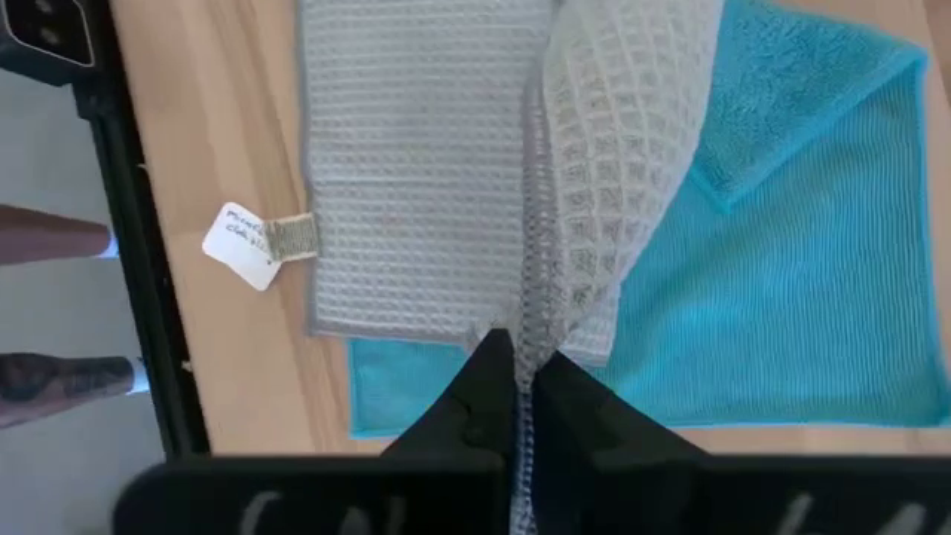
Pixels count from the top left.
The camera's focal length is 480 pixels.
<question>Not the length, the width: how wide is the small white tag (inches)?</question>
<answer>1.3 inches</answer>
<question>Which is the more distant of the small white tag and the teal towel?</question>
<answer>the small white tag</answer>
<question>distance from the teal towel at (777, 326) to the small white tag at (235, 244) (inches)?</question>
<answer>11.8 inches</answer>
